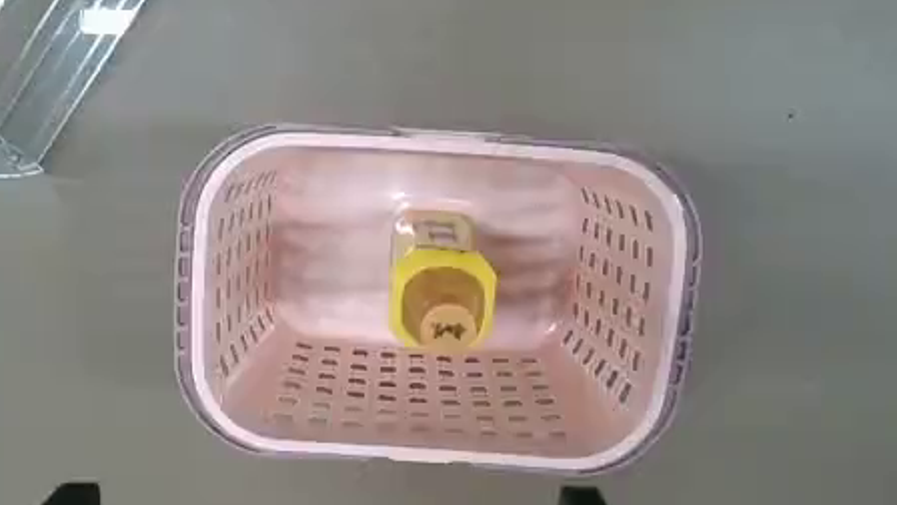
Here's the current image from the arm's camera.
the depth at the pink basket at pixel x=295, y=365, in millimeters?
That's 575 mm.
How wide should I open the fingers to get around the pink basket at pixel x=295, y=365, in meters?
The pink basket at pixel x=295, y=365: about 0.196 m.
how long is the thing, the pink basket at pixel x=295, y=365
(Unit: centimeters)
Roughly 29.7 cm.
